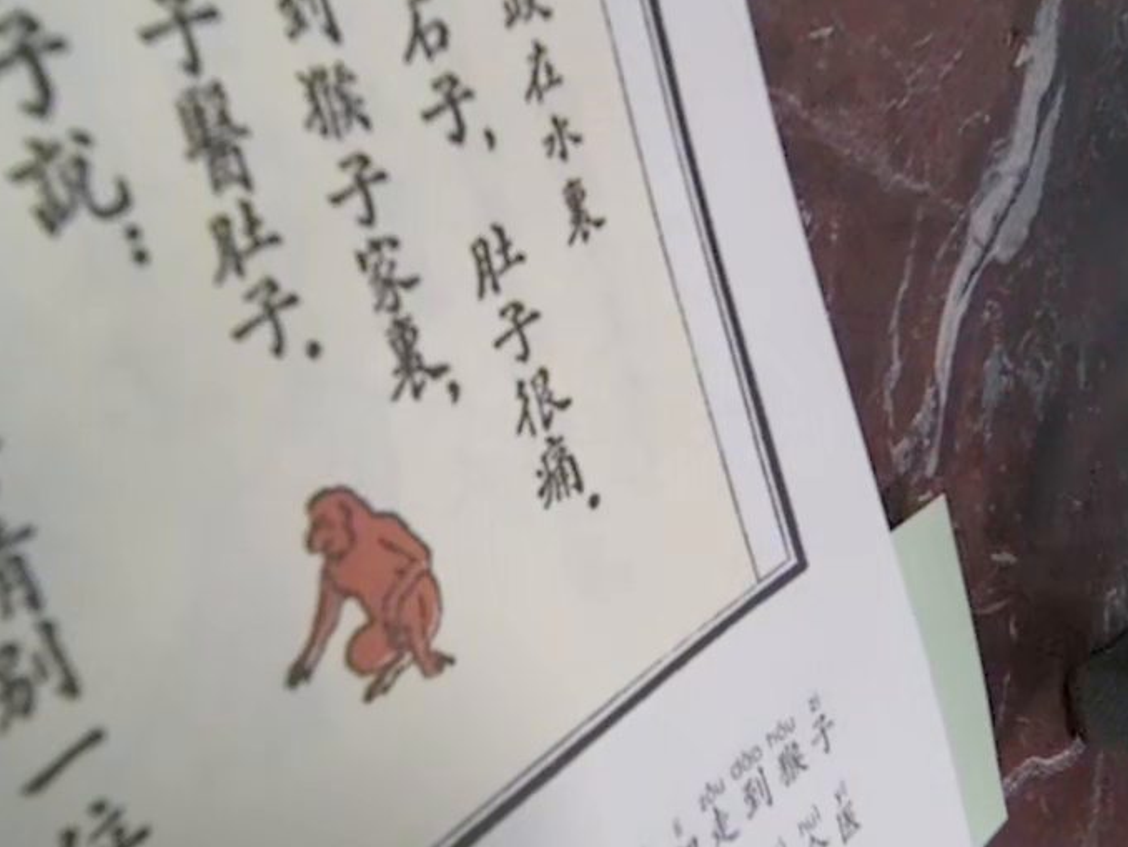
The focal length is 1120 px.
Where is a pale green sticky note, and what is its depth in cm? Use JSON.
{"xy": [929, 539], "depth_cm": 17.5}
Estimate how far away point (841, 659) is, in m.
0.154
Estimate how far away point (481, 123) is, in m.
0.110
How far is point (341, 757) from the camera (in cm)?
9.8
